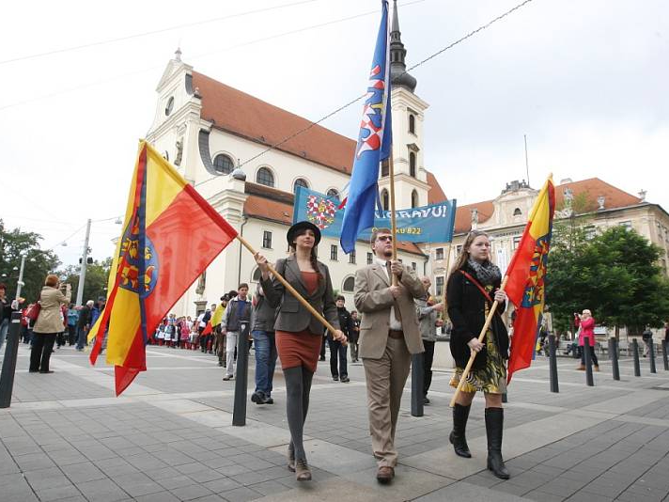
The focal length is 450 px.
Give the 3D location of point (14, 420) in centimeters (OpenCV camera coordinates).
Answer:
(-340, 180, 477)

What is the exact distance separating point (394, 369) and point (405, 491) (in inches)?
36.4

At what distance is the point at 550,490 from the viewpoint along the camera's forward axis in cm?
324

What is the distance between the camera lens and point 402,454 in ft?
13.3

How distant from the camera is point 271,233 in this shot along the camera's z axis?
35764 millimetres

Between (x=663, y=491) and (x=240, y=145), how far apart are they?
39.0 metres

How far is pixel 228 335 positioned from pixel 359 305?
6307mm

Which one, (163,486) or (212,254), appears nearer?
(163,486)

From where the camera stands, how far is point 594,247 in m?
28.5

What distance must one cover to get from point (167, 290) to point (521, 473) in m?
3.30

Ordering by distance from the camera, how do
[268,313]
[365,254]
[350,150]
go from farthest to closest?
[350,150] → [365,254] → [268,313]

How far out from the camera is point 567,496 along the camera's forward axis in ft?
10.2

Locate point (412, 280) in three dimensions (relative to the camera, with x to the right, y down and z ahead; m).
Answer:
(0.64, 0.25, 3.78)

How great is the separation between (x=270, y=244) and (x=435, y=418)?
3033cm

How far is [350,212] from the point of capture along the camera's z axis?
446cm

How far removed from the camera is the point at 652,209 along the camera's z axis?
48223 millimetres

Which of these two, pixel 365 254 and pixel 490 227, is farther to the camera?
pixel 490 227

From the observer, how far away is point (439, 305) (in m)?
5.16

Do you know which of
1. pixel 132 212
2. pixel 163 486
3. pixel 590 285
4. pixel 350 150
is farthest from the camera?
pixel 350 150

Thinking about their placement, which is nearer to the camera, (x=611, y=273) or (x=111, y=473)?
(x=111, y=473)

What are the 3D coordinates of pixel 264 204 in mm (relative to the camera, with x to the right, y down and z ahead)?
(-5680, -3775, 36690)

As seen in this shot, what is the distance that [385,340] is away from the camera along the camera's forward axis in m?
3.69

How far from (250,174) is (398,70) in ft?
58.2
